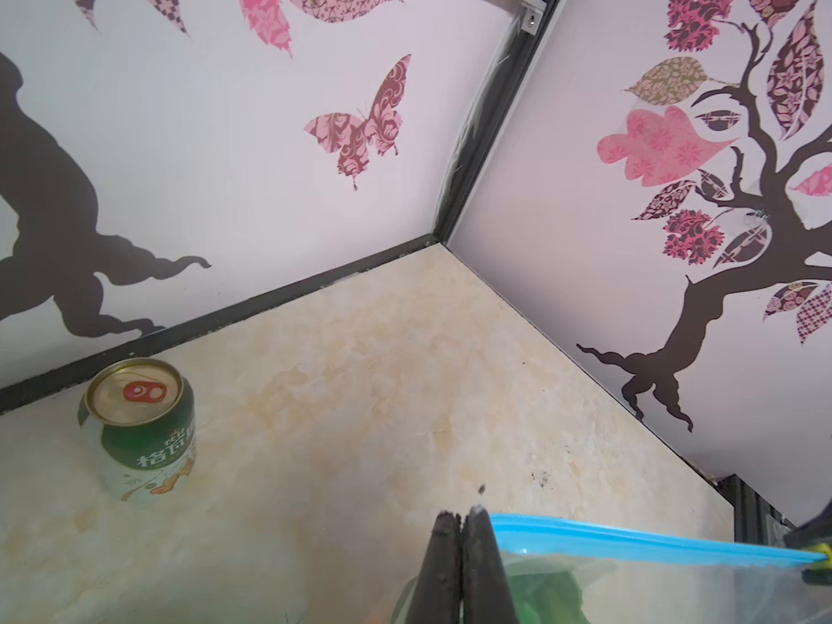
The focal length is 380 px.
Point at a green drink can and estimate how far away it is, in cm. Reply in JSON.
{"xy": [134, 412], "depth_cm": 25.9}
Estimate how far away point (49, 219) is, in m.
0.311
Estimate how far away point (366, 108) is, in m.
0.506
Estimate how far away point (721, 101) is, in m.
0.531
